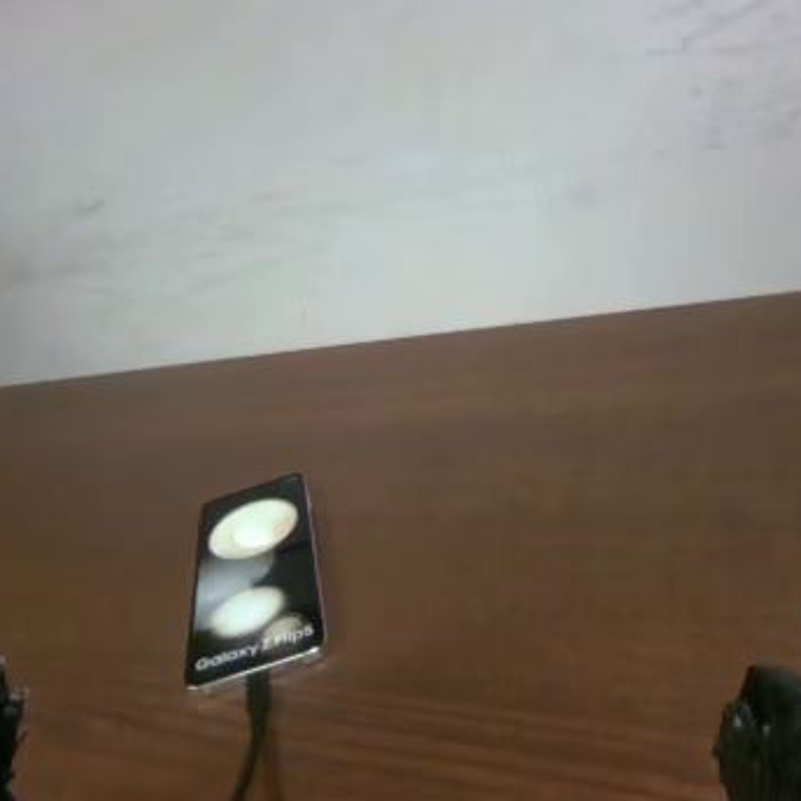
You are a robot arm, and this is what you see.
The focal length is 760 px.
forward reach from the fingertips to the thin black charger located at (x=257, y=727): 17.2 centimeters
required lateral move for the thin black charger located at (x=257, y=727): Left
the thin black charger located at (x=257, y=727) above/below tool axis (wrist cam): 19.0 centimeters down
